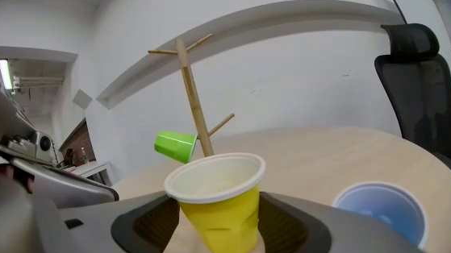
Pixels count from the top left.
What width must the gripper clear to close on the green cup located at x=173, y=145? Approx. 0.05m
Which lies at a shorter distance from the camera: the wooden mug tree located at x=181, y=51 or the very close yellow cup located at x=215, y=189? The very close yellow cup
